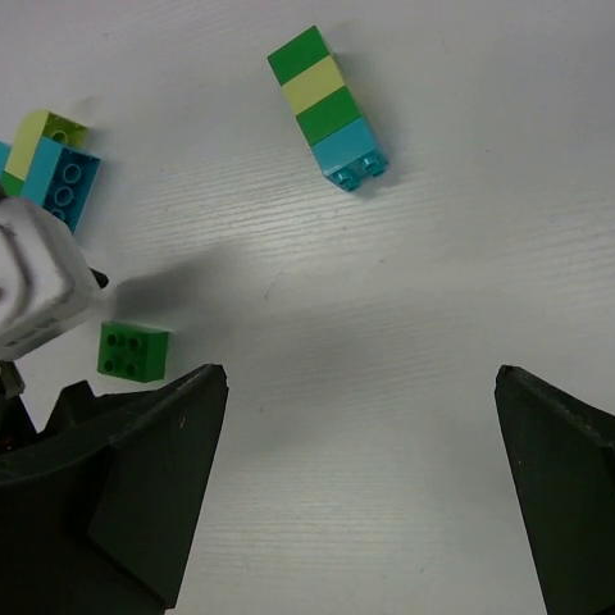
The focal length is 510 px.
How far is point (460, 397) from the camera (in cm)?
27.5
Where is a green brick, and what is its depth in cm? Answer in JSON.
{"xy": [133, 351], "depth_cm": 30.4}
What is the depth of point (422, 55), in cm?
27.8
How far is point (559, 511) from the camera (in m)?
0.102
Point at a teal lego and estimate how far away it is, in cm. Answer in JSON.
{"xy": [62, 169], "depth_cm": 31.8}
